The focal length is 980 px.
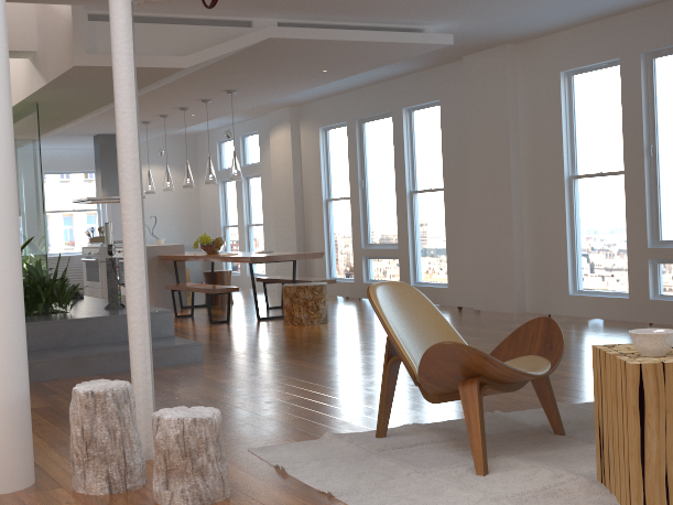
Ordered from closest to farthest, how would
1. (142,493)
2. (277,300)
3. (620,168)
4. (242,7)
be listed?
(142,493)
(242,7)
(620,168)
(277,300)

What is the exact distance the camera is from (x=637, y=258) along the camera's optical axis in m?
8.84

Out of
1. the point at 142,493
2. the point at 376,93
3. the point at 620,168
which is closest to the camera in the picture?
the point at 142,493

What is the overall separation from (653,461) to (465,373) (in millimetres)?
921

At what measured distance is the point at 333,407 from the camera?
5.42 m

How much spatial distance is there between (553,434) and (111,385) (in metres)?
2.01

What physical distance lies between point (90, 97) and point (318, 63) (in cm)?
216

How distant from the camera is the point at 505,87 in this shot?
10.0 meters

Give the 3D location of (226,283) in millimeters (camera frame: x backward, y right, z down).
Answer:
(-12864, -1460, 416)

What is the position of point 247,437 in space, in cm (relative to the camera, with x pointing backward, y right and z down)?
(-474, -44, 90)

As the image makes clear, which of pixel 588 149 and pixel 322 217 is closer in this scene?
pixel 588 149

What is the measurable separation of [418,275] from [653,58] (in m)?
4.15

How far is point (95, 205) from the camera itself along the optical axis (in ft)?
56.7

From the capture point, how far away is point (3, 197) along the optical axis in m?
3.85

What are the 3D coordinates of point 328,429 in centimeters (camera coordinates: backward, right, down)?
(-485, -4, 88)

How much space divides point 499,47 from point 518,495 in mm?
7193

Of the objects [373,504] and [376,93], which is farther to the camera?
[376,93]

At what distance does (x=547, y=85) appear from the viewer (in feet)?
31.7

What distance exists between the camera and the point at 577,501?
351cm

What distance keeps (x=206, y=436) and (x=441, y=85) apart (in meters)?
8.14

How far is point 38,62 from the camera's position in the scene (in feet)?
26.3

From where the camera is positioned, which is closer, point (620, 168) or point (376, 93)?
point (620, 168)

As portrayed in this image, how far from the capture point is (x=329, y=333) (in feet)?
29.6
